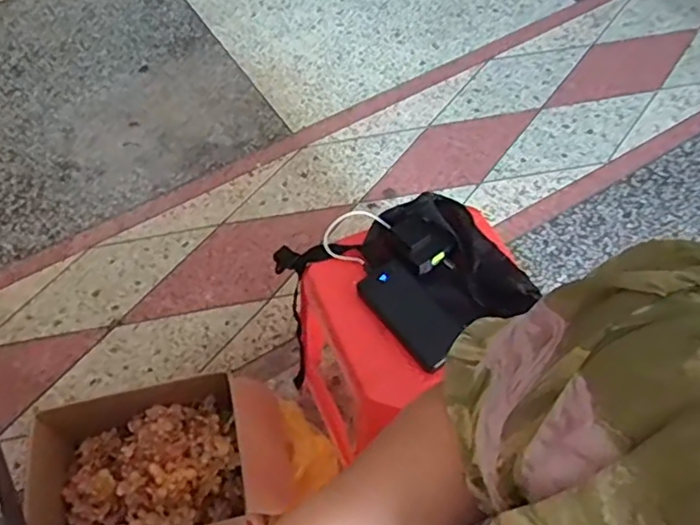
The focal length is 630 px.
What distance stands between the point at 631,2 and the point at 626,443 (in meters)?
2.088

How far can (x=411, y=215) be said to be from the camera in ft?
2.880

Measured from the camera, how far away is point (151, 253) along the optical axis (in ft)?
5.042

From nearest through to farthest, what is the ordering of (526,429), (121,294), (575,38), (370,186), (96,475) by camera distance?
(526,429) → (96,475) → (121,294) → (370,186) → (575,38)

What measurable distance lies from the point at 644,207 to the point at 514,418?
4.658 feet

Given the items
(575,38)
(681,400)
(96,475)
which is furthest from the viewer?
(575,38)

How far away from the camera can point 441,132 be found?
1729mm

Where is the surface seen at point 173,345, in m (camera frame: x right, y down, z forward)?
(-0.393, 0.186, 1.390)

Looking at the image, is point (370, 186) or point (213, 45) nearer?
point (370, 186)

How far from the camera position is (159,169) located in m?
1.709

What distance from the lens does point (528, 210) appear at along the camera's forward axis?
5.044 ft

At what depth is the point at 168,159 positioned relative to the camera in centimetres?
173.0

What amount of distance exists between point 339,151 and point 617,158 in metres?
0.745

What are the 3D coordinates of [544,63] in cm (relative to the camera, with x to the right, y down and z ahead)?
(58.3, -59.9, 187.7)

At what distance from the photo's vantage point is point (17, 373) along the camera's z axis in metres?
1.385

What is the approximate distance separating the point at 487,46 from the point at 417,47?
215mm

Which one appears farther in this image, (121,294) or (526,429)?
(121,294)

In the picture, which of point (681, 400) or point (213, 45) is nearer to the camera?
point (681, 400)

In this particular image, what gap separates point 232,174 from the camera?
1689 mm

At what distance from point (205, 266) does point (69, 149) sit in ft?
2.014

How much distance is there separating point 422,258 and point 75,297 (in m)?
0.979

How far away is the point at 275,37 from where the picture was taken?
200.7 centimetres

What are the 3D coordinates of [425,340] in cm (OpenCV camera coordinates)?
(9.8, 10.2, 81.3)
